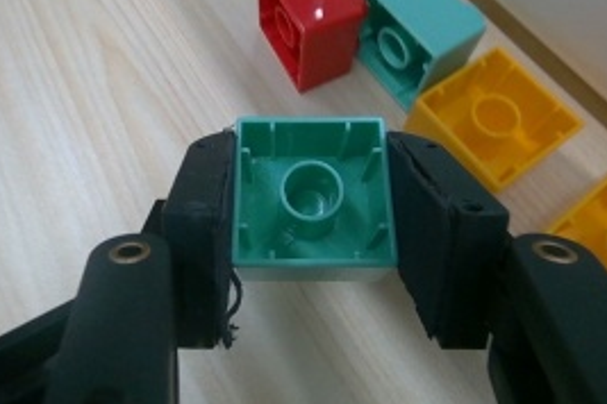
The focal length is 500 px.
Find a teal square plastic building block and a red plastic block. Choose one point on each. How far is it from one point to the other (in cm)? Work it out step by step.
Teal square plastic building block: pixel (312, 228), depth ≈ 9.2 cm
Red plastic block: pixel (310, 7), depth ≈ 13.6 cm
Offset across the image ≈ 5.3 cm
Depth offset = 13.6 - 9.2 = 4.4 cm
Straight-line distance = √(offset across the image² + depth offset²) = √(5.3² + 4.4²) = 6.9 cm
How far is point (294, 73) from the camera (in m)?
0.160
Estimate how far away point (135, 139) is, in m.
0.155
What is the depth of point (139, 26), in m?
0.174
